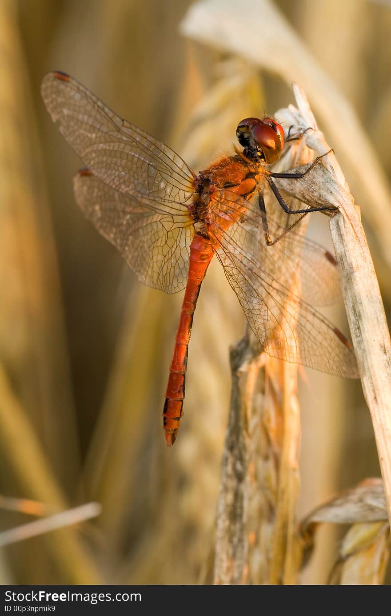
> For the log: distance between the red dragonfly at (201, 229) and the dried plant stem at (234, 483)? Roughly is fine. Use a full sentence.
The segment joining the red dragonfly at (201, 229) and the dried plant stem at (234, 483) has a length of 31 mm.
